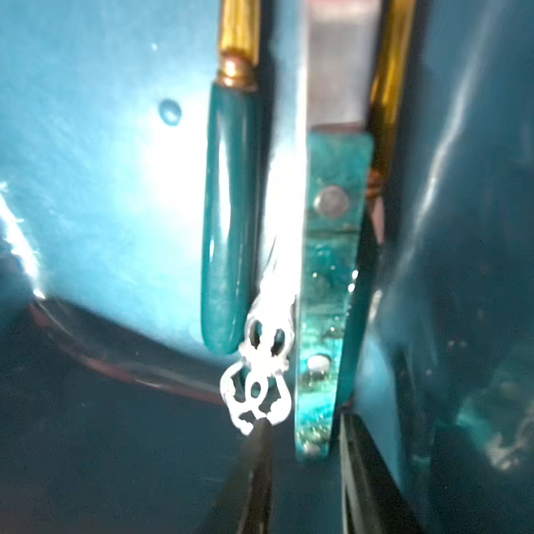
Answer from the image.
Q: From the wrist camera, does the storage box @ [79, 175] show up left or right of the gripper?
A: left
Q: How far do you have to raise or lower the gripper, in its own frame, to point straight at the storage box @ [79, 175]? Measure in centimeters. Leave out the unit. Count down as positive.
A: -6.7
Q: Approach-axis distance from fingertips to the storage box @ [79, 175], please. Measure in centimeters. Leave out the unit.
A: 2.7
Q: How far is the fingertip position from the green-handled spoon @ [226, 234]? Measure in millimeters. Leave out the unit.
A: 61
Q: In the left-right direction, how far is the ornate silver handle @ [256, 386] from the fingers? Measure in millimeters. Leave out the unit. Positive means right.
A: -18
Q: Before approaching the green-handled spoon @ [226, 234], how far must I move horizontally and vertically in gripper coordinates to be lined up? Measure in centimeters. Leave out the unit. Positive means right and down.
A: [-2.1, -5.7]
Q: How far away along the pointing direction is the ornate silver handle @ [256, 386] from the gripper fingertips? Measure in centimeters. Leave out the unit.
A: 1.6
